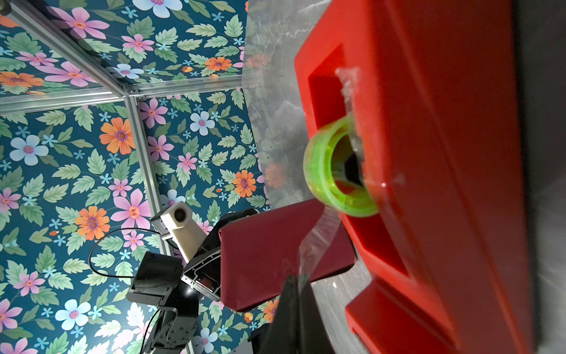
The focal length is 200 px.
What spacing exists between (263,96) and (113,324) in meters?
0.866

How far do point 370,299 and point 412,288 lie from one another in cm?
3.6

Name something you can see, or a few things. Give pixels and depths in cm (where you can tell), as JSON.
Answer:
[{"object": "clear tape strip", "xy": [315, 242]}, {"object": "green roll", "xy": [324, 171], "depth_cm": 7.6}]

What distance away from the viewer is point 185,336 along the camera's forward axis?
352mm

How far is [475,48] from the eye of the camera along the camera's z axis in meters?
0.061

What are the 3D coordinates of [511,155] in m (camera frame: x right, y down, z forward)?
(0.077, -0.005, 0.070)

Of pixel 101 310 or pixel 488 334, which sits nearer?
pixel 488 334

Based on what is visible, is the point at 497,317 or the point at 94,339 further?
the point at 94,339

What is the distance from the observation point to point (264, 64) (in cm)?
39.1

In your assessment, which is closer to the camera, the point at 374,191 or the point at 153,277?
the point at 374,191

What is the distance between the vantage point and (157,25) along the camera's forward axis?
459 millimetres

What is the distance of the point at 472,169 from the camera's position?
0.211 feet

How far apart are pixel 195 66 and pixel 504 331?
0.797 m

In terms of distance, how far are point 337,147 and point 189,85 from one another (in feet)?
2.692

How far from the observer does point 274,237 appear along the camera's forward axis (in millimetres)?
203

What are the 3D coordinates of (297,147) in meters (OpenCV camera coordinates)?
(0.004, -0.036, 0.321)

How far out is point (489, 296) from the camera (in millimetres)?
72

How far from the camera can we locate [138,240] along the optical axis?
689 mm
